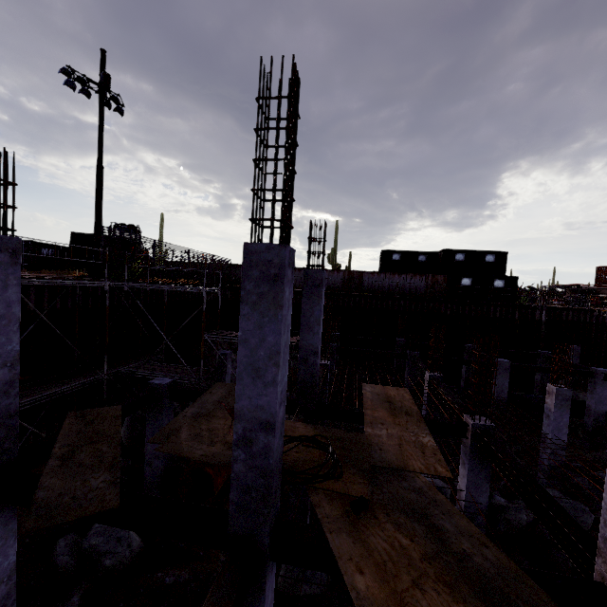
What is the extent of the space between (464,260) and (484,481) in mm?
27101

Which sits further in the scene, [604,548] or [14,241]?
[14,241]

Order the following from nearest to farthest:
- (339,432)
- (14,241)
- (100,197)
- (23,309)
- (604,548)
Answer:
(604,548)
(14,241)
(339,432)
(23,309)
(100,197)

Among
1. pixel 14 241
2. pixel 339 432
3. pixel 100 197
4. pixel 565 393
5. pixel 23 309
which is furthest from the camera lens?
pixel 100 197

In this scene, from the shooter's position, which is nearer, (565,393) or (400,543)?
(400,543)

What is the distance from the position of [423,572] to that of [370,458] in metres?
2.50

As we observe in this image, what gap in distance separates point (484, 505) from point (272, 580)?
22.4ft

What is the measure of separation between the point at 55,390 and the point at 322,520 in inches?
432

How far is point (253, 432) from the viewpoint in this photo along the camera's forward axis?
13.8ft

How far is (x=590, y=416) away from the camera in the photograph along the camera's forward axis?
17.0m

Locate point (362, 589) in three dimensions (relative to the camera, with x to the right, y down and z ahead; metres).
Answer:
(0.71, 3.43, 3.64)

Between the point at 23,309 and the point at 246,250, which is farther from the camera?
the point at 23,309

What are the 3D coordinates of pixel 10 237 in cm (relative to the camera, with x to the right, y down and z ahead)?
(-508, -114, 527)

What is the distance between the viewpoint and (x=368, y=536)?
4.44m

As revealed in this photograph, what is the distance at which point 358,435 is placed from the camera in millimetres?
7383

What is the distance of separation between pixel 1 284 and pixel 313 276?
6.68 meters

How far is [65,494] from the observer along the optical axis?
489cm

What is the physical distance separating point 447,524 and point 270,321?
4264mm

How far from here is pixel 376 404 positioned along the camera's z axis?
31.6 ft

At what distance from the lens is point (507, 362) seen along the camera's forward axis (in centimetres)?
1741

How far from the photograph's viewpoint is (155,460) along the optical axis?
10.1 m

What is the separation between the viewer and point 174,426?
7.40m

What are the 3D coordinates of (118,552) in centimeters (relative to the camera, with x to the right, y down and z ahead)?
(-454, 610, 744)
